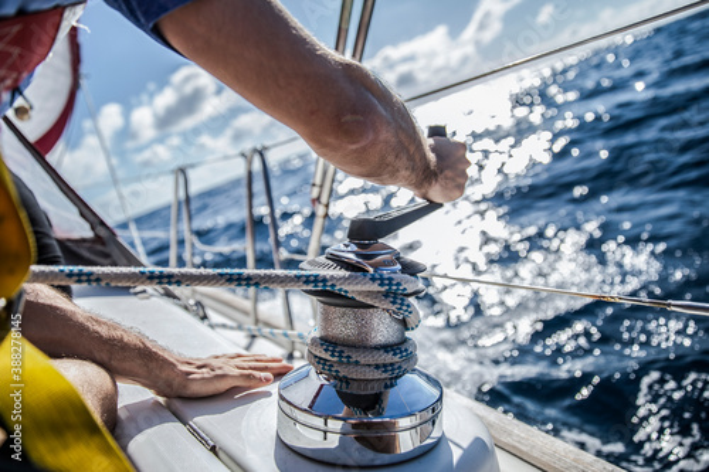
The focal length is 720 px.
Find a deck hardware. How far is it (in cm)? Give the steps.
Pixel: (360, 401)
Endpoints: (355, 464), (375, 217)
Span in pixels = √((375 − 355)² + (464 − 217)²) = 248 px
Actual span ≈ 21.0 cm
Depth = focal length × actual span / span in pixels = 720 × 21.0 / 248 = 61.0 cm
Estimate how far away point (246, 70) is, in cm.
50.7
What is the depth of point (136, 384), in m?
0.766
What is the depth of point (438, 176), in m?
0.646
